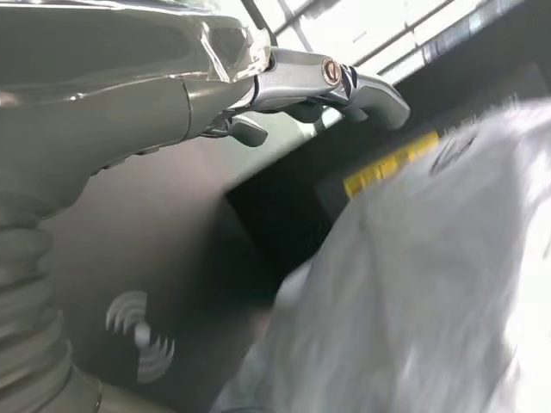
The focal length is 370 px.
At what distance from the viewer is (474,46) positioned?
0.259 m

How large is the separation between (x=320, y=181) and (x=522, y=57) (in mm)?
180

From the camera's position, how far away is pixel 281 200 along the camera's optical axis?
1.186 ft

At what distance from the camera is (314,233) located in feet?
1.151

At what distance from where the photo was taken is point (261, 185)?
1.214 ft

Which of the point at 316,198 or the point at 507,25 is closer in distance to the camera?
the point at 507,25

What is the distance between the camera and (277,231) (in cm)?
37.1

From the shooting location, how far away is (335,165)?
12.91 inches

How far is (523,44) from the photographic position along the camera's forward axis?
0.243m

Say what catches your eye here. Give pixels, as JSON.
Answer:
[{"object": "package", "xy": [479, 268]}]

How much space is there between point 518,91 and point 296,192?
0.196 metres

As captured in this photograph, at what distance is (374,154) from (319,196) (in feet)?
0.207

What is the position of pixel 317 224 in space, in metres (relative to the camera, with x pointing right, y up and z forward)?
(0.040, -0.017, 0.347)

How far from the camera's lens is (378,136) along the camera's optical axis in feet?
1.002

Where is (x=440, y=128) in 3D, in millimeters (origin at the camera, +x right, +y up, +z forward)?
(129, 61, 280)
